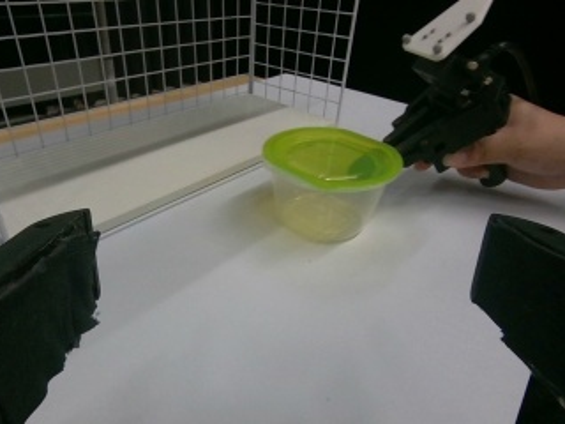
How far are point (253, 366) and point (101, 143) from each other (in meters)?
0.294

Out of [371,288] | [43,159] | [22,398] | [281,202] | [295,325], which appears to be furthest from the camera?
[43,159]

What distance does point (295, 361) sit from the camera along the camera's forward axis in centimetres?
21.3

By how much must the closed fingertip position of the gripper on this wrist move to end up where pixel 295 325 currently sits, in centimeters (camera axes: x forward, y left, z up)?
(12.0, -0.7, -6.3)

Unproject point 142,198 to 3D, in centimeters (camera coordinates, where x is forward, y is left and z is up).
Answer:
(30.8, 11.7, 1.1)

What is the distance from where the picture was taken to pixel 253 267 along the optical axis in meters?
0.274

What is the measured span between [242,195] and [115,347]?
0.605ft

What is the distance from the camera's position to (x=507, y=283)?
87mm

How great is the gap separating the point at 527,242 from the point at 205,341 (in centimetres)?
17.8

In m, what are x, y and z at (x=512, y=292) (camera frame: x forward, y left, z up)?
(0.085, -0.049, -0.017)

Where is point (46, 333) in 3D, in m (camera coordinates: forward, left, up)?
(0.066, 0.043, -0.022)

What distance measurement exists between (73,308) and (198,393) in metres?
0.134

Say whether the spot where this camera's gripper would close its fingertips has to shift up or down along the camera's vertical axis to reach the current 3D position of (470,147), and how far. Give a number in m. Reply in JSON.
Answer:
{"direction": "up", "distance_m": 0.061}

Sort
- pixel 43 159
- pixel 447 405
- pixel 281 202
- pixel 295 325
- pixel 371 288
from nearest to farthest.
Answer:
pixel 447 405 < pixel 295 325 < pixel 371 288 < pixel 281 202 < pixel 43 159

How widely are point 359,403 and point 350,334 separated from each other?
0.044m

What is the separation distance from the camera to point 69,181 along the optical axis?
0.317 metres

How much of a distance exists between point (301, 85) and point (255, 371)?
550mm

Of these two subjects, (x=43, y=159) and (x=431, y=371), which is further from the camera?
(x=43, y=159)

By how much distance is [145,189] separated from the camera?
31.9cm

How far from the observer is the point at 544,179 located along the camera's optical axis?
1.187ft

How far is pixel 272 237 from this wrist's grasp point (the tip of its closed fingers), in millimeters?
194

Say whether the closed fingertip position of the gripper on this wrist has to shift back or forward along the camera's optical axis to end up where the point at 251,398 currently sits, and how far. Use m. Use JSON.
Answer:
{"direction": "forward", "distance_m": 0.078}

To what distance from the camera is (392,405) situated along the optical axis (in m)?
0.198

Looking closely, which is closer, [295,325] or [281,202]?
[295,325]

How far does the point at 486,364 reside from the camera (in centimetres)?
22.6

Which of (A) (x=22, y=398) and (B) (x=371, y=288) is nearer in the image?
(A) (x=22, y=398)

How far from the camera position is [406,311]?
0.255 m
